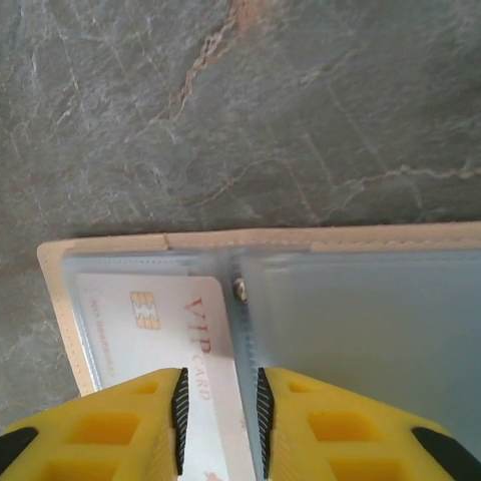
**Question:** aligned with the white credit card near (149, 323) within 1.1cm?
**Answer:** No

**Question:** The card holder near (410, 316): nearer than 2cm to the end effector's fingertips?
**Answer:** No

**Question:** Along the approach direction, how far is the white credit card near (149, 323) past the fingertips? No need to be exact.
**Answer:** 2cm

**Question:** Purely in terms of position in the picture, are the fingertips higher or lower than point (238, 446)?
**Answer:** Higher

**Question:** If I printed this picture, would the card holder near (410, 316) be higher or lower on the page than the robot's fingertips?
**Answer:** Higher

